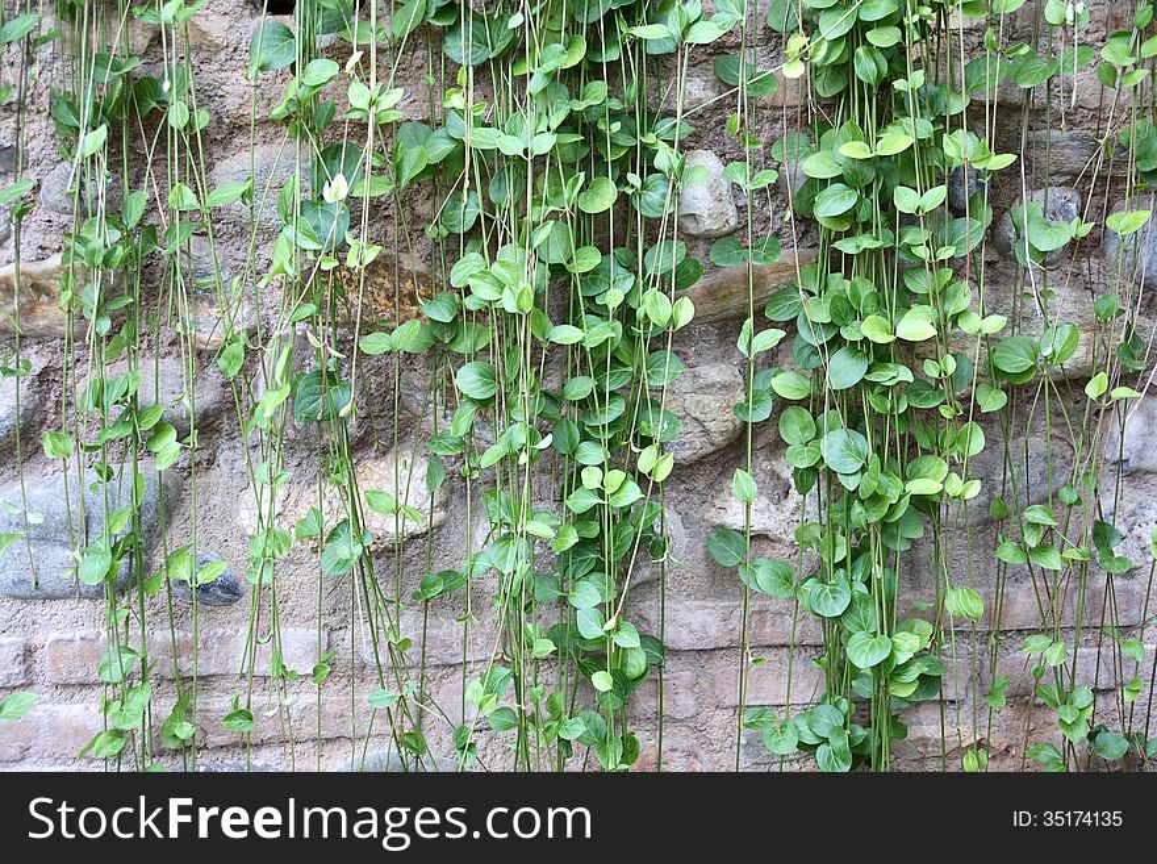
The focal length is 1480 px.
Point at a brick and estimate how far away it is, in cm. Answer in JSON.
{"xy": [211, 654], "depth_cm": 128.0}
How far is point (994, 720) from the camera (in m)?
1.325
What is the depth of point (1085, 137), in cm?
127.0
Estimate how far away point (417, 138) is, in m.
1.194
